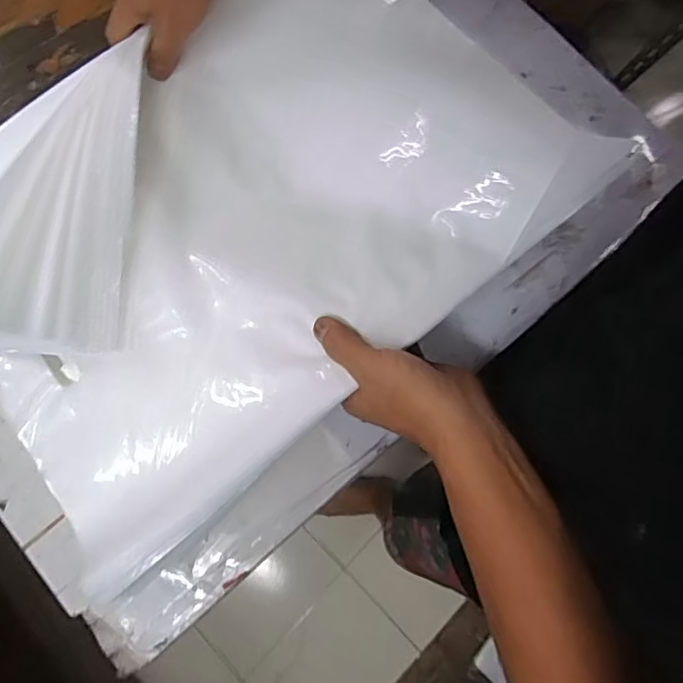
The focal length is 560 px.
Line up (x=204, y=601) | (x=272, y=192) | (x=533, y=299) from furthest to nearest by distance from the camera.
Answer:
(x=533, y=299) > (x=204, y=601) > (x=272, y=192)

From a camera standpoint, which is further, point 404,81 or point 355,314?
point 404,81

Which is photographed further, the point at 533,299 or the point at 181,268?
the point at 533,299

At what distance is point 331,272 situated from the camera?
42.1cm

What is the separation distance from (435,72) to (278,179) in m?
0.16

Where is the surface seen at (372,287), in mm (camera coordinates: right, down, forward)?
(20, -43, 415)

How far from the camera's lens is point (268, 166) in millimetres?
434

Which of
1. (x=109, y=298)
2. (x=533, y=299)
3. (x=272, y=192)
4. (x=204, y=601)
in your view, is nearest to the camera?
(x=109, y=298)

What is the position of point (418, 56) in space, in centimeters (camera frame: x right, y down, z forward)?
(6.4, -24.3, 45.7)

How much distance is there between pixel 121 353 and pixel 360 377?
7.26 inches

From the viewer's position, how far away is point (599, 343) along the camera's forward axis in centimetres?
54.2

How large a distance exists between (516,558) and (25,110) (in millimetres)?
446

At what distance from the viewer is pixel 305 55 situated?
1.442 ft

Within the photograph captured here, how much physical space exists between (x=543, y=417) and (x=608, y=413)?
0.05 m

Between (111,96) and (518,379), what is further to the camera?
(518,379)

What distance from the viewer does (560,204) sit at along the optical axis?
1.406 feet

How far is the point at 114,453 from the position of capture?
40.6 centimetres

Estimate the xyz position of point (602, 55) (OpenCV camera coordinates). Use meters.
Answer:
(0.243, -0.274, 0.536)

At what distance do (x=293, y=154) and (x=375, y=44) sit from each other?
121 mm

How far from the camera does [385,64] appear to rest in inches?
17.74

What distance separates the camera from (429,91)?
0.45 metres

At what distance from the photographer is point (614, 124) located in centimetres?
54.7

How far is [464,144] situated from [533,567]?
297mm
